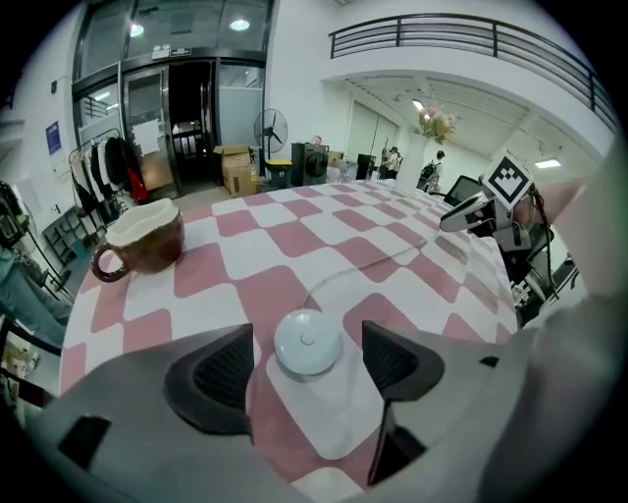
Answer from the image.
camera to the thin tape at [354, 267] distance pls
Use inches. Tell me briefly.
Looks like 7.1 inches.
Tell me the distance from the viewpoint to the surface at [434, 204]. Use inches. Tell me briefly.
18.5 inches, roughly.
From the camera's point of view, is the surface at [428, 263] or the surface at [256, 292] farther away? Answer in a sentence.
The farther one is the surface at [428, 263].
I'd like the distance from the camera to the surface at [317, 281]. Use inches. Answer in a sentence.
That's 6.3 inches.
Find the distance between the surface at [271, 363] and the camera. Use inches. Answer in a sentence.
The surface at [271, 363] sits about 3.7 inches away.
Which one is more in the foreground, the surface at [316, 143] or the surface at [328, 165]? Tell me briefly.
The surface at [316, 143], by the look of it.
What's the 3D distance the surface at [317, 281] to the thin tape at [354, 267]? Use inches. Tell me briefly.
Around 2.1 inches.
